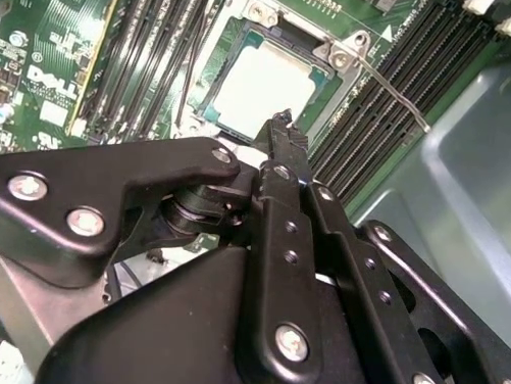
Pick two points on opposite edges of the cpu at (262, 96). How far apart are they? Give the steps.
Real span ≈ 4.9 cm
Opposite edges: (241, 133), (288, 53)
Apparent span = √((288 - 241)² + (133 - 53)²) = 93 px
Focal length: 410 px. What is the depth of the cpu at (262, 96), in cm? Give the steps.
Depth = focal length × real span / apparent span = 410 × 4.9 / 93 = 21.6 cm
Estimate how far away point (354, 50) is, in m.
0.20
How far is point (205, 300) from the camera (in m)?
0.07
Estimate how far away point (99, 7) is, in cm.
19.2
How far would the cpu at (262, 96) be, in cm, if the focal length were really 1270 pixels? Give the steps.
Depth = focal length × real span / apparent span = 1270 × 4.9 / 93 = 66.9 cm
